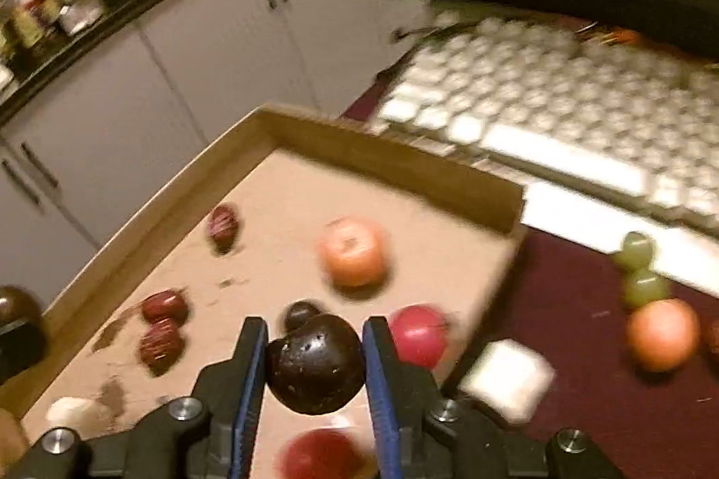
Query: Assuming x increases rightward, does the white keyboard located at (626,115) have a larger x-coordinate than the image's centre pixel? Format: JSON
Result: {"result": "yes"}
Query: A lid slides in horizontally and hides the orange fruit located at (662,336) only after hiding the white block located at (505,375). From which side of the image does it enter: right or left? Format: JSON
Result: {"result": "left"}
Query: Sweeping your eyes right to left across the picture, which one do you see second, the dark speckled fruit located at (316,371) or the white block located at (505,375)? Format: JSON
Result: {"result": "the dark speckled fruit"}
